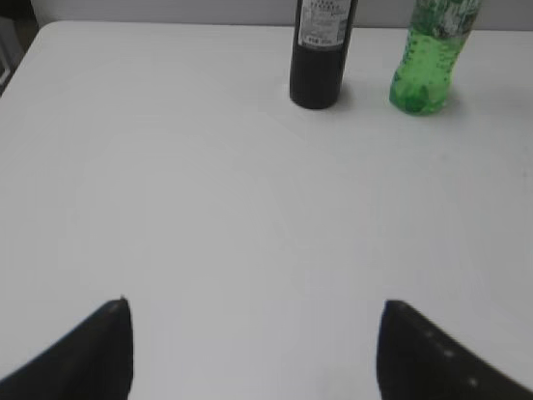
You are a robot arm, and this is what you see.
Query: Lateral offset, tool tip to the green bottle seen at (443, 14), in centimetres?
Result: It comes to 18.2 centimetres right.
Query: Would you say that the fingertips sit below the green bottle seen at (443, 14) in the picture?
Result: Yes.
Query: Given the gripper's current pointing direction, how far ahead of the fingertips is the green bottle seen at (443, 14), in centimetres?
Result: Close to 38.6 centimetres.
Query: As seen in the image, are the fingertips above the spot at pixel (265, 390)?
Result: Yes.
